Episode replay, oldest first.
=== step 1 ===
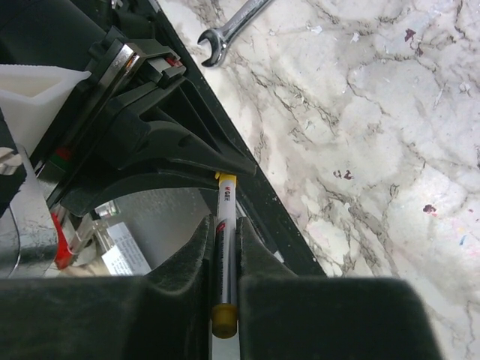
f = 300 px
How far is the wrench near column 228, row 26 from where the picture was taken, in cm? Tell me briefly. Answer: Around 35.4 centimetres.
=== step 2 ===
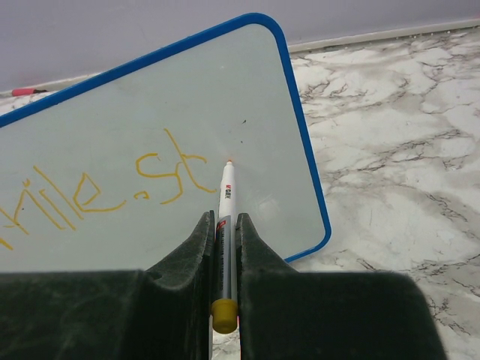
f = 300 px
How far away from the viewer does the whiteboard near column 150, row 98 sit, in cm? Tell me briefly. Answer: 18.6 centimetres, roughly.
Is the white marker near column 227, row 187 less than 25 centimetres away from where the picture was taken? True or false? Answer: True.
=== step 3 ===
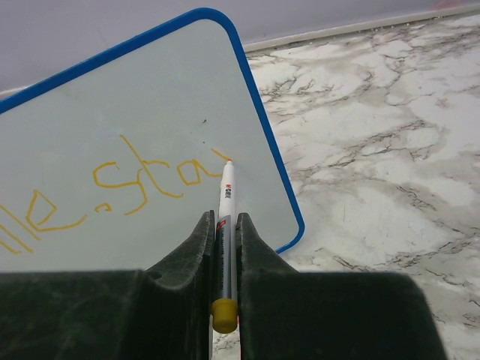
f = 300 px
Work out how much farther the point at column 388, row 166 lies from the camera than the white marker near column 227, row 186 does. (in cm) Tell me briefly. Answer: 14.7 centimetres farther.
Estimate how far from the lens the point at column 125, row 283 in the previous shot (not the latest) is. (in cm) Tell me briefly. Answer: That's 3.7 centimetres.
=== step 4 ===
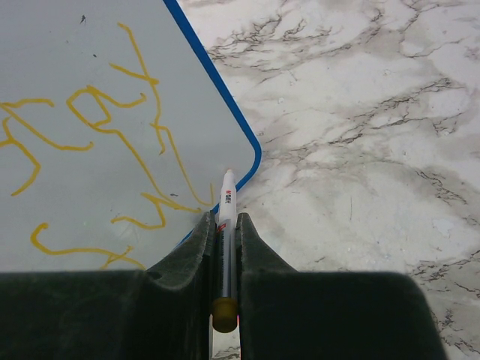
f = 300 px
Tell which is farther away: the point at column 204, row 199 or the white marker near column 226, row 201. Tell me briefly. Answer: My answer is the point at column 204, row 199.
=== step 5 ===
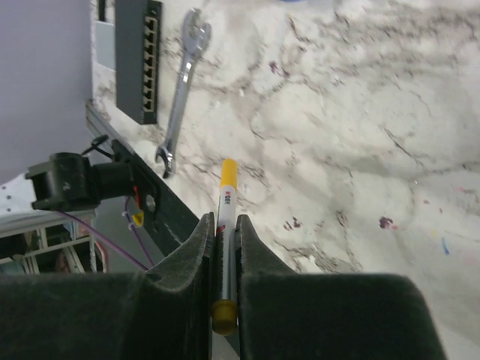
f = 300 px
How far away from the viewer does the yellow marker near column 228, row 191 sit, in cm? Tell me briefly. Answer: 18.2 centimetres or so.
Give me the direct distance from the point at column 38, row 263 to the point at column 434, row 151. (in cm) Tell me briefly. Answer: Somewhere around 286.1 centimetres.
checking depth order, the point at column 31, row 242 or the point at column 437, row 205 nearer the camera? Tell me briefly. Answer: The point at column 437, row 205 is closer.
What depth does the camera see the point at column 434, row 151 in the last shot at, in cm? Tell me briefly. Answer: Depth: 16.8 centimetres.
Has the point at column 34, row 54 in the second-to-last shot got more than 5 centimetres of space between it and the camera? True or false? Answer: True.
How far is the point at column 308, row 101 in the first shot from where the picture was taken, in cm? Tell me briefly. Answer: The depth is 31.6 centimetres.
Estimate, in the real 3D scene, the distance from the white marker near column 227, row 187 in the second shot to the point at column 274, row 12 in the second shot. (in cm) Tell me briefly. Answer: 41.3 centimetres or so.
